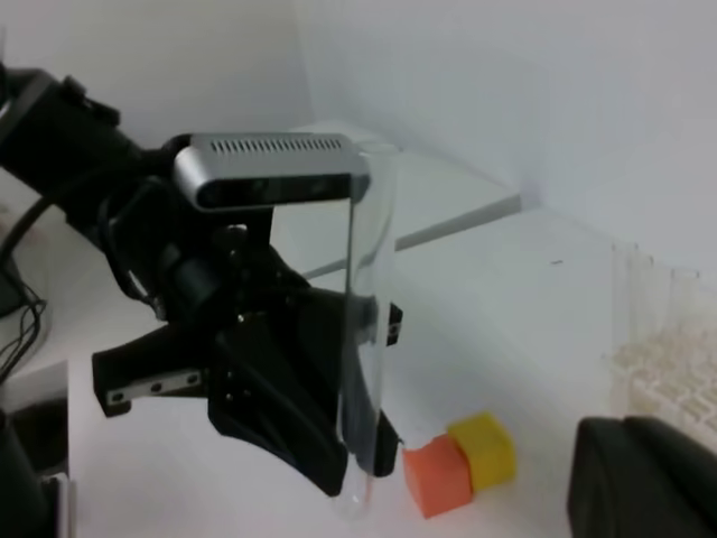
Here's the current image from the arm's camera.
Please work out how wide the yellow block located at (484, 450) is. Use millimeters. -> Just about 34 mm.
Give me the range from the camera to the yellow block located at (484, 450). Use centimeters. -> That's 46.6 cm.
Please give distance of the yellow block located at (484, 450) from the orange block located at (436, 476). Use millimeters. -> Around 38 mm.
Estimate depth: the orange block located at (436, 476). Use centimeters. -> 45.8 cm from the camera.
